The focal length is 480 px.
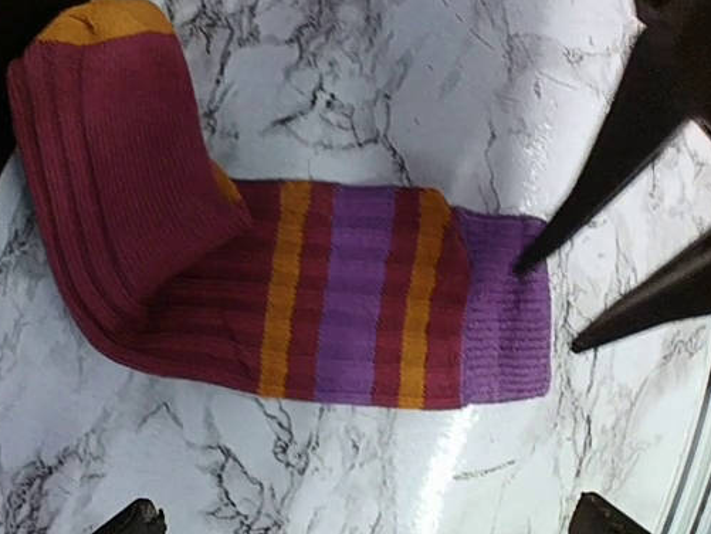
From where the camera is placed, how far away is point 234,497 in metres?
0.169

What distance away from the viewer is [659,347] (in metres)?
0.209

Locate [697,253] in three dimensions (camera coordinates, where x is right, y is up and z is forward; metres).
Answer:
(0.099, 0.005, 0.114)

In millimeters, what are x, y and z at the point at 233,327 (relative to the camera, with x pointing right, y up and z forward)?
(-44, -21, 167)

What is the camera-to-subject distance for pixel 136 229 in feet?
0.472

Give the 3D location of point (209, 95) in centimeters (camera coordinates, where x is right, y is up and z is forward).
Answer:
(-6.0, 7.0, 18.2)

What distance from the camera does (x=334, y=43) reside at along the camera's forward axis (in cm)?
19.4

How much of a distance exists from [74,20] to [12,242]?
0.092 metres

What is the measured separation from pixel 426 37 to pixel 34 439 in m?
0.243

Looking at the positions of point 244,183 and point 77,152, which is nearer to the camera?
point 77,152

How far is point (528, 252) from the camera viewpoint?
0.451ft

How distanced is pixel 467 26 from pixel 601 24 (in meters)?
0.089

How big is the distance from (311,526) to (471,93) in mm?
198

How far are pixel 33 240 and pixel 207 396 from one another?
0.096m

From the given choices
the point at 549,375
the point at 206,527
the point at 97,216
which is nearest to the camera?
the point at 97,216

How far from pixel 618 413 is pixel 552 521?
0.061 metres

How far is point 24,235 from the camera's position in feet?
0.538

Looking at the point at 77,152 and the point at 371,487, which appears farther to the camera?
the point at 371,487

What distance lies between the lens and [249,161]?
18.3cm

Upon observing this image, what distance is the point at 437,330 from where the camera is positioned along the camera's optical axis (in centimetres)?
18.2

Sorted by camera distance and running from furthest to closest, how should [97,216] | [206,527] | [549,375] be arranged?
[549,375]
[206,527]
[97,216]

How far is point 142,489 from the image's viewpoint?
16.3cm

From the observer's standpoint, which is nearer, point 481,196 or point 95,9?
point 95,9
